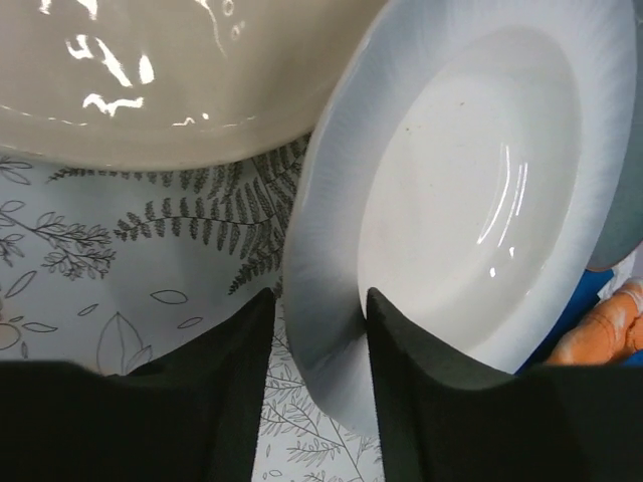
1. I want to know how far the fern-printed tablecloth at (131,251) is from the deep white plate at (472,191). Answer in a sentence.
The 3D distance between the fern-printed tablecloth at (131,251) and the deep white plate at (472,191) comes to 15.3 cm.
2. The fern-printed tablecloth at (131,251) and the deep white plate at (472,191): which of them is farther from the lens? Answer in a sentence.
Looking at the fern-printed tablecloth at (131,251) and the deep white plate at (472,191), the one further back is the deep white plate.
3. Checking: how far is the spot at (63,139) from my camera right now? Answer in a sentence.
Looking through the camera, the spot at (63,139) is about 9.3 cm away.
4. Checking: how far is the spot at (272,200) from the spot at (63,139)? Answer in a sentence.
The estimated distance from the spot at (63,139) to the spot at (272,200) is 6.8 cm.
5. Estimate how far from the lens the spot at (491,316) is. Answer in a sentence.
Seen from the camera, the spot at (491,316) lies at a depth of 20.9 cm.
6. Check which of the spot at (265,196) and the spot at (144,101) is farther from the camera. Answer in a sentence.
In this photo, of the spot at (265,196) and the spot at (144,101), the more distant one is the spot at (265,196).
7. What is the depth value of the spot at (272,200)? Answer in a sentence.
The spot at (272,200) lies at roughly 14.4 cm from the camera.
